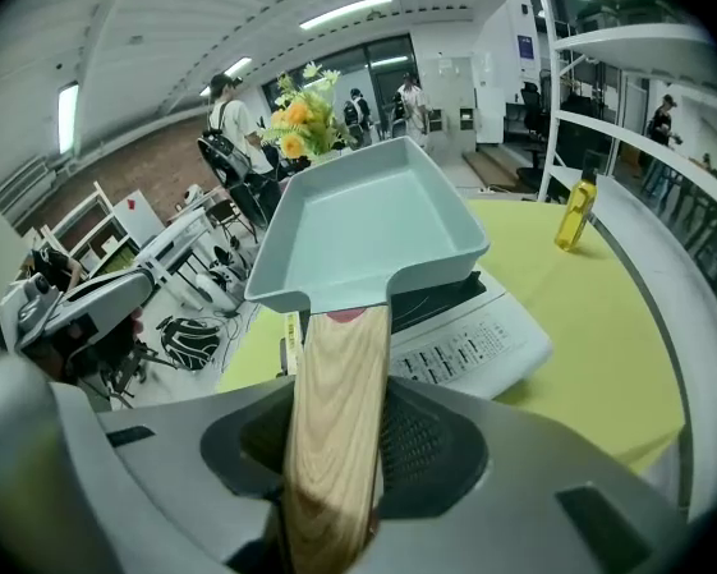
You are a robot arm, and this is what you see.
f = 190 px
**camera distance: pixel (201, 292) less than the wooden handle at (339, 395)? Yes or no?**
No

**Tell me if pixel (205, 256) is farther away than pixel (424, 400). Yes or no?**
Yes

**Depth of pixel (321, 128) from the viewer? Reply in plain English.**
I'd estimate 25.4 cm.

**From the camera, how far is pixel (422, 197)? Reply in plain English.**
The camera is 15.9 cm from pixel (422, 197).

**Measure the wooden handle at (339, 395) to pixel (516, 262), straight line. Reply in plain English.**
I get 38.7 cm.

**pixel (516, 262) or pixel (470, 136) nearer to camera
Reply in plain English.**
Pixel (516, 262), I think.

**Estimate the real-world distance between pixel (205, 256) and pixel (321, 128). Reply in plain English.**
Around 274.9 cm.

